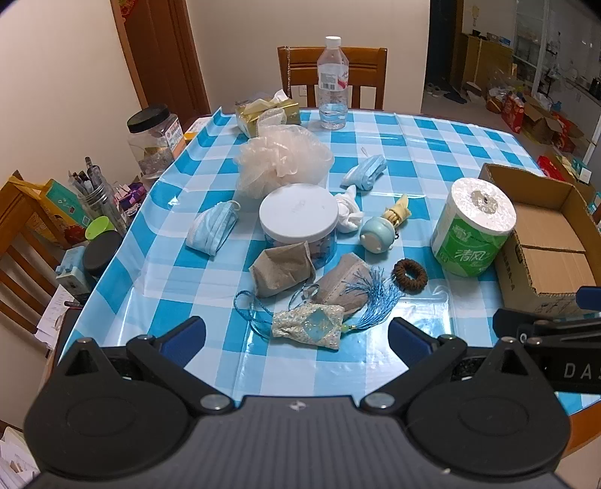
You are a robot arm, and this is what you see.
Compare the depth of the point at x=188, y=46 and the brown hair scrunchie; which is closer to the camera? the brown hair scrunchie
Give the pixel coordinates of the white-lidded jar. x=298, y=216
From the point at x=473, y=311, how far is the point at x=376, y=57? 91.5 centimeters
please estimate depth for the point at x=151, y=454 3.8 centimeters
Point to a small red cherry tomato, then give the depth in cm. The camera can't see the small red cherry tomato from here.
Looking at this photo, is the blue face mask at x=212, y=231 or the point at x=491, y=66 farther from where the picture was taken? the point at x=491, y=66
